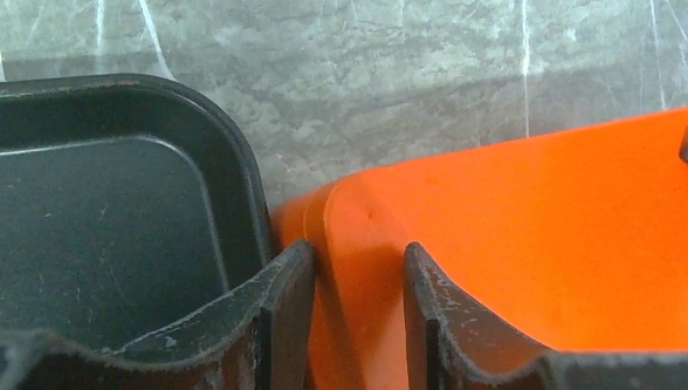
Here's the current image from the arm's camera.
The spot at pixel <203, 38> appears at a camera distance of 20 cm.
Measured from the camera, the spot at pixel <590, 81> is 28 cm away.
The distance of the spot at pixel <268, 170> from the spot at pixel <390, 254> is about 8 cm.
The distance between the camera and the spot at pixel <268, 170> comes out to 20 cm.
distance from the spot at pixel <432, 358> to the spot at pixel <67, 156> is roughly 16 cm
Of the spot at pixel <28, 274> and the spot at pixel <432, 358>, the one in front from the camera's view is the spot at pixel <432, 358>.
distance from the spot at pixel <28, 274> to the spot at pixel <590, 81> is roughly 28 cm
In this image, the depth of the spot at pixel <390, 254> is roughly 14 cm.
